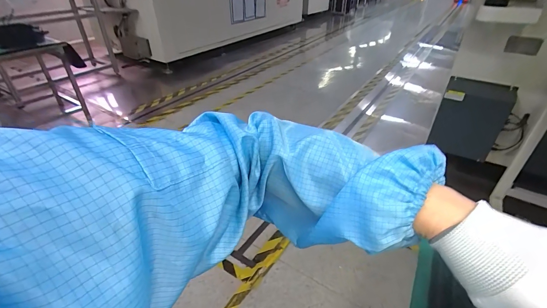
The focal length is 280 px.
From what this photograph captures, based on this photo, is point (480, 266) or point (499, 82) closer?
point (480, 266)

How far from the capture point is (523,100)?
147.4cm

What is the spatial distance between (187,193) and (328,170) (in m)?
0.139

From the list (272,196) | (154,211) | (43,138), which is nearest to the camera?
(43,138)

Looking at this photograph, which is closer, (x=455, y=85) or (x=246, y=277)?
(x=246, y=277)

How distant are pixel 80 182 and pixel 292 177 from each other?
17.9 cm

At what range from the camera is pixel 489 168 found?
1.613 meters

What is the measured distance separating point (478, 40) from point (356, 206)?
5.613ft

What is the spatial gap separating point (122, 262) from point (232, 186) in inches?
4.19

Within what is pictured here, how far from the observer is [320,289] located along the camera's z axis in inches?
44.09

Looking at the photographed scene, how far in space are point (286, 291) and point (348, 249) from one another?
357mm

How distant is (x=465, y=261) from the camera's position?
0.748ft

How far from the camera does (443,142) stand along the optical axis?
5.540 ft

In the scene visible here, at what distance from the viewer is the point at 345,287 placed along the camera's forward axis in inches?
44.63

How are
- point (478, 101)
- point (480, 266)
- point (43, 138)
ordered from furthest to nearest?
point (478, 101)
point (480, 266)
point (43, 138)

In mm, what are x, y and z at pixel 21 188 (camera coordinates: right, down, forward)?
(-126, 17, 140)

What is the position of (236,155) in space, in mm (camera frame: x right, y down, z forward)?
(-37, 2, 276)

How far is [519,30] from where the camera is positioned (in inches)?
54.63

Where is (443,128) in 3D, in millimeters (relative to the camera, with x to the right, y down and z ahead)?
(1003, -150, 1657)

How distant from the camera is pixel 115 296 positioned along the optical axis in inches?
6.19

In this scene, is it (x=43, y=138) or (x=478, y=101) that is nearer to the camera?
(x=43, y=138)

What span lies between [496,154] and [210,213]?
6.256ft

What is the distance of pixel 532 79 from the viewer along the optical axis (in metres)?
1.468
